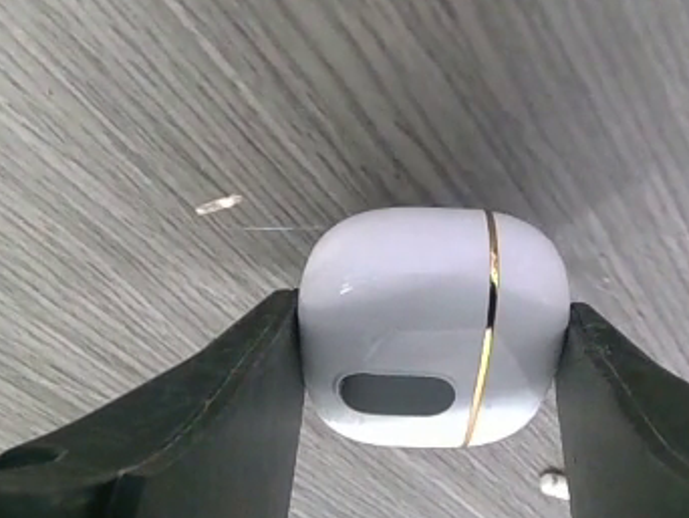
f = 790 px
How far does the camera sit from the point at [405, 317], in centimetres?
12.0cm or so.

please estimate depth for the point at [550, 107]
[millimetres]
It's about 140mm away.

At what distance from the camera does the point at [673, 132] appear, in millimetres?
The depth is 145mm.

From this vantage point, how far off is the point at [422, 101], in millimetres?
It's roughly 138mm from the lens.

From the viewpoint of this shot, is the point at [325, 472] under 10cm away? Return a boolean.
false

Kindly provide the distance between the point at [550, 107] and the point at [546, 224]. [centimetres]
Around 2.8cm.

